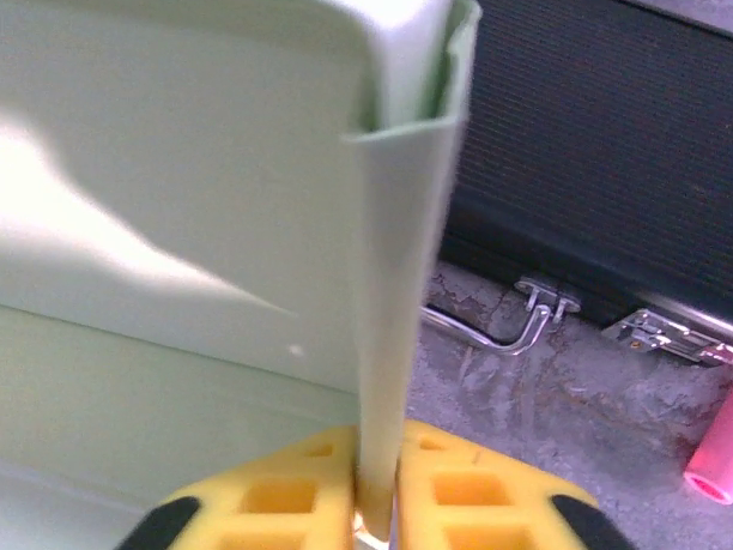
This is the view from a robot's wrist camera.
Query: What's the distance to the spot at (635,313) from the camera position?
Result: 22.8 centimeters
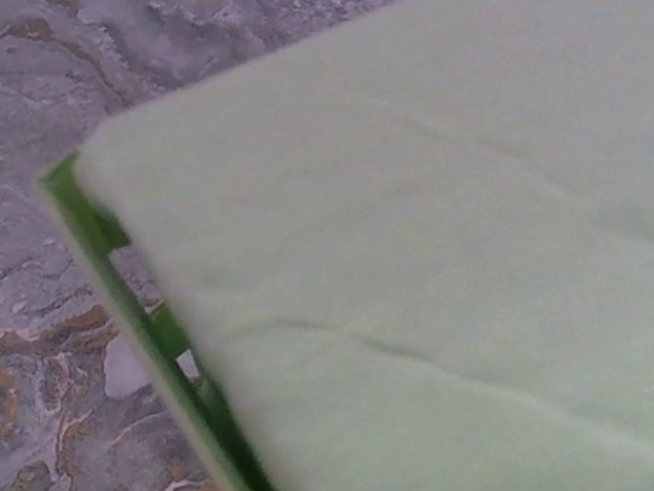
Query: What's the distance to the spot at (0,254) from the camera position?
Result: 14.3 centimeters
